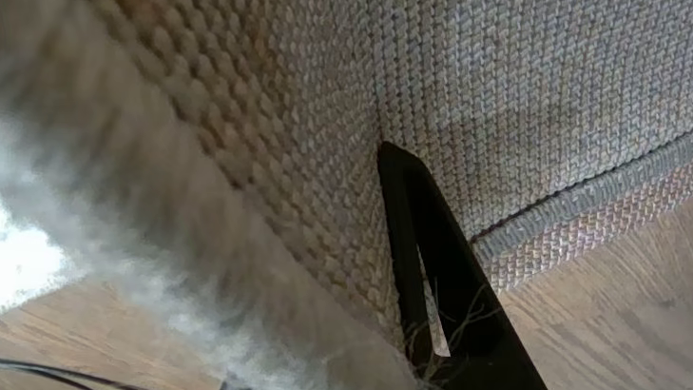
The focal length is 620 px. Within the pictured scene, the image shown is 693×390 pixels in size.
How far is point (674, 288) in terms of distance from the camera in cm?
50.6

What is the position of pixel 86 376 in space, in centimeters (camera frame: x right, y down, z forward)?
(-30.8, 21.5, 71.4)

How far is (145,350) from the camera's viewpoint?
64.4 centimetres

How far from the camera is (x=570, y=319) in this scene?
1.819 ft

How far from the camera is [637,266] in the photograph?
48.7 centimetres

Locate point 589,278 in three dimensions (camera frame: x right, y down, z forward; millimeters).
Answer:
(194, 66, 507)

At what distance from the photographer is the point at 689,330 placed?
55.2 centimetres

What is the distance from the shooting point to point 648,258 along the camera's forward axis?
18.88 inches

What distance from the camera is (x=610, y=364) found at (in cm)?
61.2

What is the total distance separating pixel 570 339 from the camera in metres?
0.582

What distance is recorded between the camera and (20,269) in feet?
1.663

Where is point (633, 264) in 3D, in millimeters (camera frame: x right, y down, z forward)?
(220, 54, 488)
